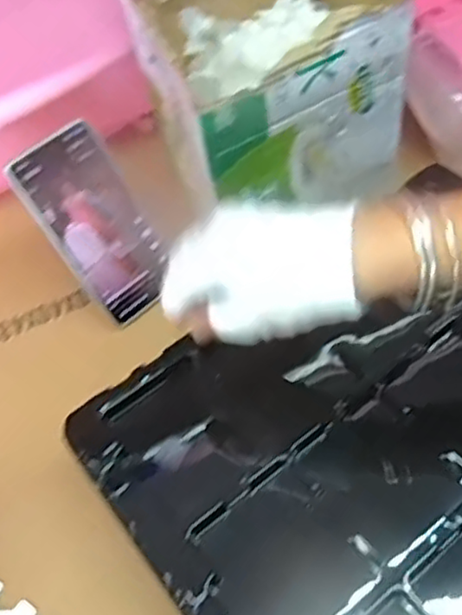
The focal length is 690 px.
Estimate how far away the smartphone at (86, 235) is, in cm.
57.9
